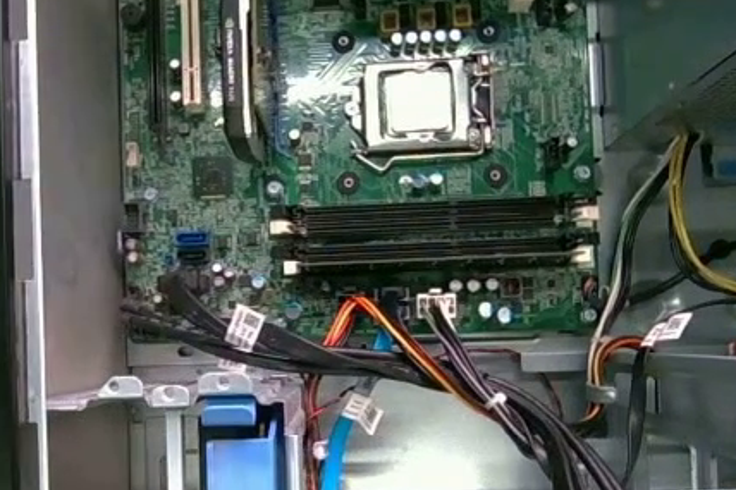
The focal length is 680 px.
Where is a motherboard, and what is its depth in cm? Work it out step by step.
Pixel: (358, 117)
Endpoints: (122, 125), (589, 122)
Size in the image = sqrt((589 - 122)^2 + (125 - 122)^2) = 467 px
Physical size: about 24.2 cm
Distance from the camera = focal length * physical size / size in the image = 680 * 24.2 / 467 = 35.2 cm
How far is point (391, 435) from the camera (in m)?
0.368
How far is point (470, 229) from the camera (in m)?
0.342
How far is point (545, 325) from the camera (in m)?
0.344
